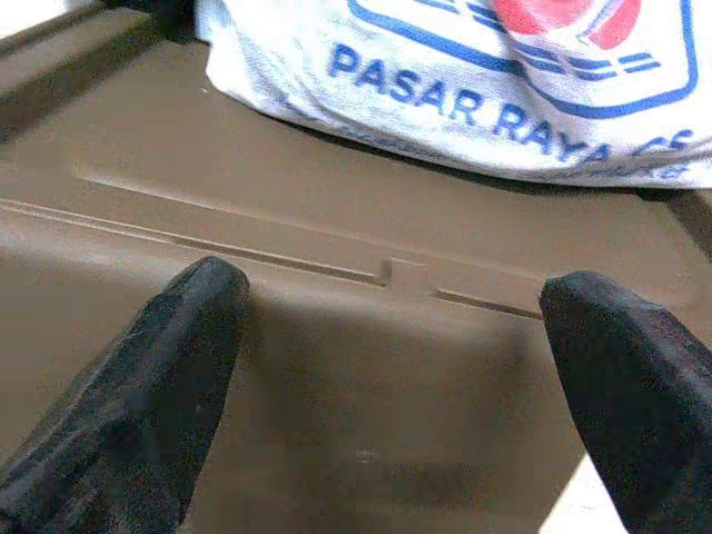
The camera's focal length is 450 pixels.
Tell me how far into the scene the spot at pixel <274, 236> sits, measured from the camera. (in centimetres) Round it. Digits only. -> 13
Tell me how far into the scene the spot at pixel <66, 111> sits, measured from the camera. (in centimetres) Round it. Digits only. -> 18
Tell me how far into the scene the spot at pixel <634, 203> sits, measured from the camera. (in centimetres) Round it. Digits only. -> 23
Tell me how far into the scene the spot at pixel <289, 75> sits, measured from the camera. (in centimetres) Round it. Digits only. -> 20
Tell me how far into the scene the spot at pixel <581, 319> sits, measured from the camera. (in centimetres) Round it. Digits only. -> 8
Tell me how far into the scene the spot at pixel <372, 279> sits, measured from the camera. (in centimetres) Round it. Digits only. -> 12
